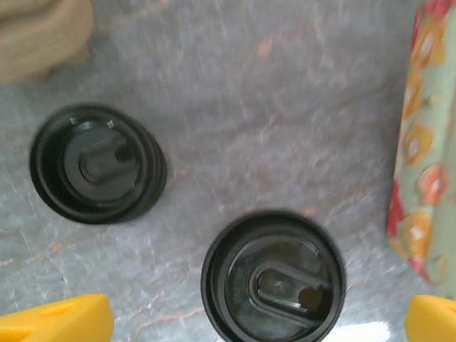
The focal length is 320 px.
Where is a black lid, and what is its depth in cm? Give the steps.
Location: (273, 274)
Opposite edges: (201, 284), (345, 284)
Apparent size = 345 − 201 = 144 px
True size ≈ 8.4 cm
Depth = focal length × true size / apparent size = 320 × 8.4 / 144 = 18.7 cm
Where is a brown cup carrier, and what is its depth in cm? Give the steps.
Location: (43, 39)
Opposite edges: (30, 12), (54, 67)
Apparent size = √((54 − 30)² + (67 − 12)²) = 60 px
True size ≈ 4.3 cm
Depth = focal length × true size / apparent size = 320 × 4.3 / 60 = 22.9 cm
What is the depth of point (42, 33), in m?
0.219
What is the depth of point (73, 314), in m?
0.077
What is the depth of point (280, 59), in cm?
32.6
